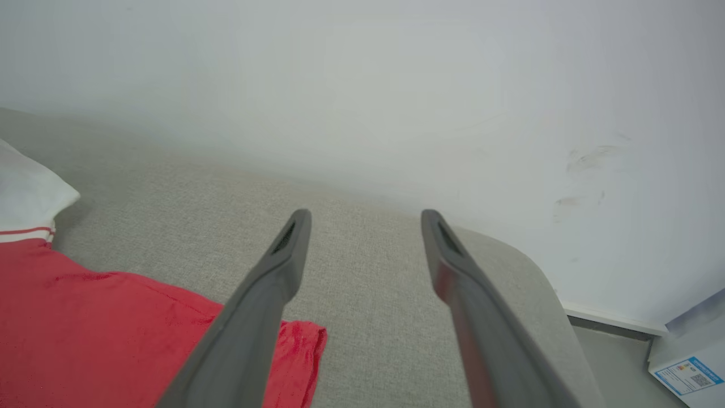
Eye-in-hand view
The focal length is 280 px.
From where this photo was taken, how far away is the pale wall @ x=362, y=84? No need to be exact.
0.47 m
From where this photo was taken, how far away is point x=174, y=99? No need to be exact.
0.54 m
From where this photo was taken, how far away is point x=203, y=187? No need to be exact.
0.37 m
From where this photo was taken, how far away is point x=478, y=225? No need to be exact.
0.60 m
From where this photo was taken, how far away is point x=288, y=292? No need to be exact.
0.08 m
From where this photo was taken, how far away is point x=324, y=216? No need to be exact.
0.38 m
